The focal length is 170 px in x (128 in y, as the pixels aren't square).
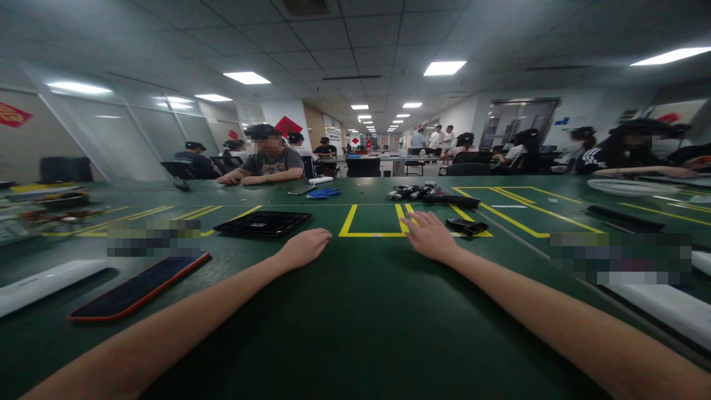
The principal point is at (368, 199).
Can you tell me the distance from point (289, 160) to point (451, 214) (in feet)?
4.343

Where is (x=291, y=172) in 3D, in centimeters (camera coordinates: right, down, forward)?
(-56.8, -26.2, 128.3)

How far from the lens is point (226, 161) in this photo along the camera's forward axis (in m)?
2.812

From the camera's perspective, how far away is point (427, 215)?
15.54 inches

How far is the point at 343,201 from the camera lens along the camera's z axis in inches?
29.45

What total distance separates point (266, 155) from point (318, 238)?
1453 millimetres

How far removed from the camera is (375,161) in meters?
2.149

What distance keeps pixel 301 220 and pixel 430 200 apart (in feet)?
1.607

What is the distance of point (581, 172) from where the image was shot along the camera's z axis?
1586 mm

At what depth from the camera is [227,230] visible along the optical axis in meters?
0.501

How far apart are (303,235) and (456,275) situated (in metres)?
0.314

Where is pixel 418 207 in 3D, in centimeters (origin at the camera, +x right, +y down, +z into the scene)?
(19.4, 4.2, 66.6)

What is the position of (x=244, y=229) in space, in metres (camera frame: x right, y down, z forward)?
(-0.360, 0.118, 0.502)

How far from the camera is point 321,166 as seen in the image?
10.379 ft

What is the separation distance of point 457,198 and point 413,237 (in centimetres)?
37.1

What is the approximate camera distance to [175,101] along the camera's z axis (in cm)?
477.3

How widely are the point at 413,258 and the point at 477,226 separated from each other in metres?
0.220

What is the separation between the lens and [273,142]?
4.278 ft
